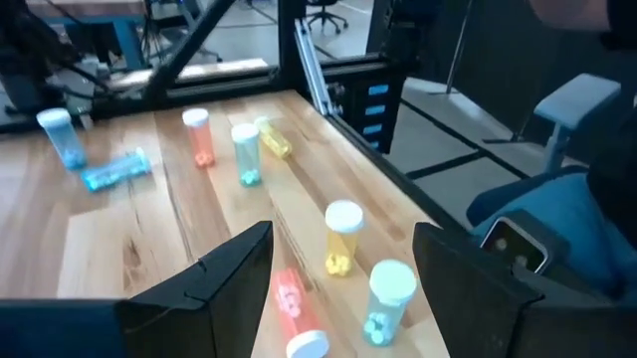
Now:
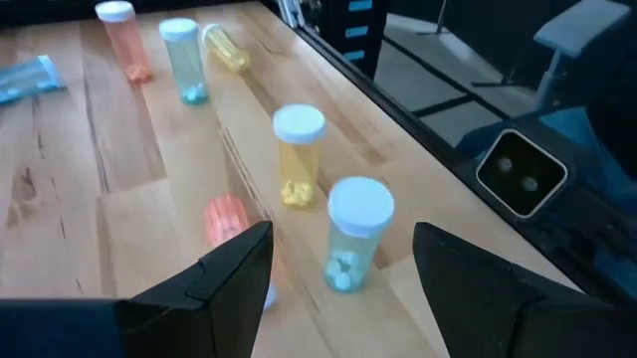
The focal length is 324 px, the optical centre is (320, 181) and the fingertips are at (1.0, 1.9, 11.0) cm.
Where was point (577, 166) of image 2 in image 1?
[555, 250]
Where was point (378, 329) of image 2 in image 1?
out of view
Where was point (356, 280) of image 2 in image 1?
[388, 337]
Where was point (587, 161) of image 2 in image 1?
[564, 245]
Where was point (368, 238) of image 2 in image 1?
[397, 306]
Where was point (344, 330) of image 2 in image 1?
out of view
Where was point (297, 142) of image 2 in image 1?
[342, 231]
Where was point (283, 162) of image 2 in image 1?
[329, 241]
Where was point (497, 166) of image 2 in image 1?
[495, 245]
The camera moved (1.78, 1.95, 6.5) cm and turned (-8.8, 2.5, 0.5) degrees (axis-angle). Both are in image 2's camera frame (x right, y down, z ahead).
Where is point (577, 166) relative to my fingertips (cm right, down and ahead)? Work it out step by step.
Match in image 1: (555, 250)
Lens distortion: small
Corrected for the turn = (555, 250) rotated by (8.8, -2.5, -0.5) degrees = (530, 196)
Parallax in x = 530 − 577 = -47 px
Pixels from centre = 530 − 320 = 210 px
Depth = (focal length × move right − pixels from centre × move ahead) ÷ parallax = (324 × 1.78 − 210 × 6.5) ÷ (-47) = (576.72 − 1365) ÷ (-47) = -788.28 ÷ (-47) = 16.8 cm
Right of the camera ≈ 13.6 cm
Down from the camera ≈ -0.8 cm
From the fingertips = (right, down, depth) − fingertips = (13.6, -0.8, 16.8) − (1.0, 1.9, 11.0) = (12.6, -2.7, 5.8) cm
If I closed now, would that point be between the fingertips? no
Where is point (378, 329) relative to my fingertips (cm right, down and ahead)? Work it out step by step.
Match in image 1: out of view, so can't triangulate
Depth by eye ≈ 15.7 cm
Right of the camera = (x − centre x) × depth ÷ focal length = (378 − 320) × 15.7 ÷ 324 = 2.8 cm
Down from the camera = (y − centre y) × depth ÷ focal length = (329 − 181) × 15.7 ÷ 324 = 7.2 cm
From the fingertips = (right, down, depth) − fingertips = (2.8, 7.2, 15.7) − (1.0, 1.9, 11.0) = (1.8, 5.3, 4.7) cm
If I closed now, would that point be between the fingertips? no
